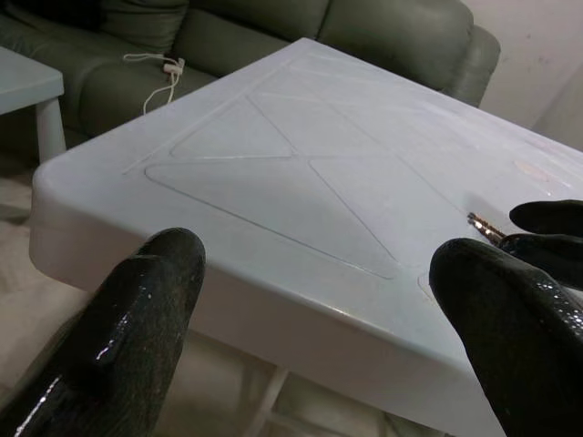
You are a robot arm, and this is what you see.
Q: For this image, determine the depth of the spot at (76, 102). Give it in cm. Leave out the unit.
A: 96.9
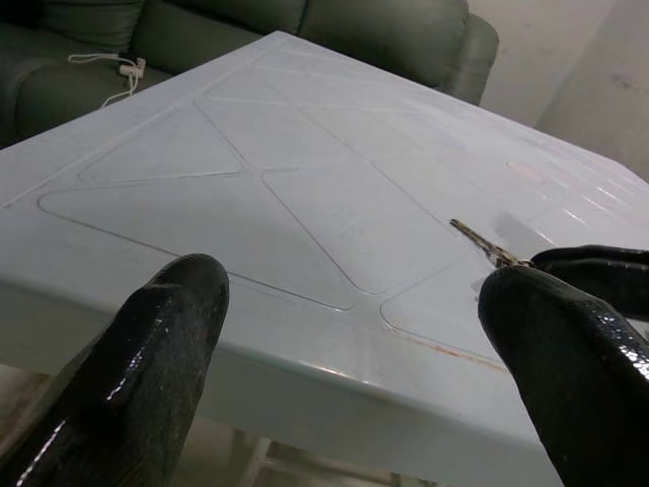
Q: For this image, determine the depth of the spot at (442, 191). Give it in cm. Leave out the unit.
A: 34.4
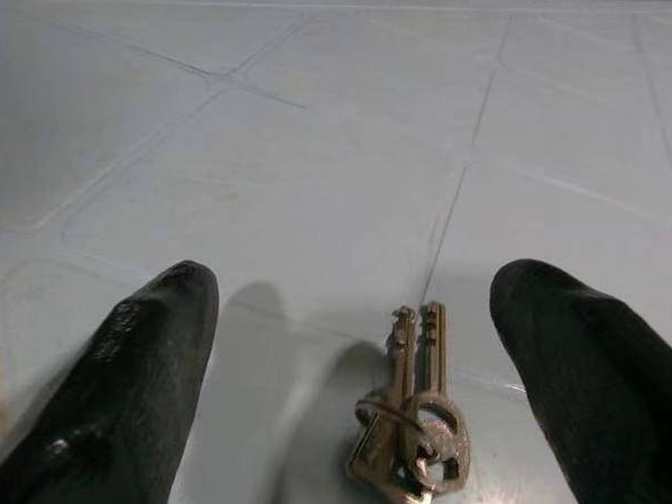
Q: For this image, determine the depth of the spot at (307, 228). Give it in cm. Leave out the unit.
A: 15.7
